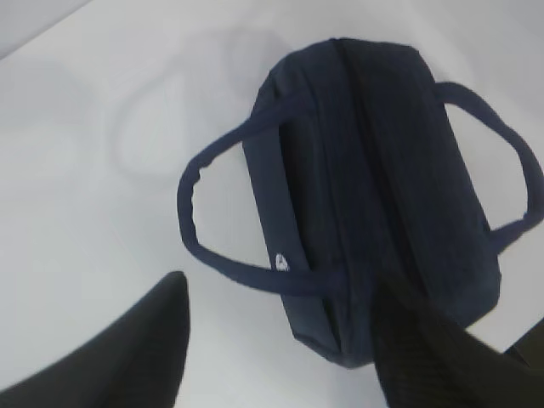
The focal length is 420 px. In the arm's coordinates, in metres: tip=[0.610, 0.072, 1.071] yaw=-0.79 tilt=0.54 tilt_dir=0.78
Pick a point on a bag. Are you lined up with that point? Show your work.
Bag: at (363, 190)
Spot straight below the gripper: (275, 280)
Gap right in the picture: about 0.058 m
Gap up in the picture: about 0.058 m
Picture right, in the arm's axes = (cos(yaw), sin(yaw)) = (cos(-0.79), sin(-0.79)) = (0.704, -0.710)
Picture up, in the arm's axes = (-sin(yaw), cos(yaw)) = (0.710, 0.704)
Move = gap right * picture right + gap up * picture up = 0.058 * (0.704, -0.710) + 0.058 * (0.710, 0.704) = (0.082, 0.000) m
Goal = tip + move = (0.610, 0.072) + (0.082, 0.000) = (0.692, 0.072) m
Distance to move = sqrt(0.082^2 + 0.000^2) = 0.082 m
Lined up (within 0.02 m)? 0.082 >= 0.02, so no
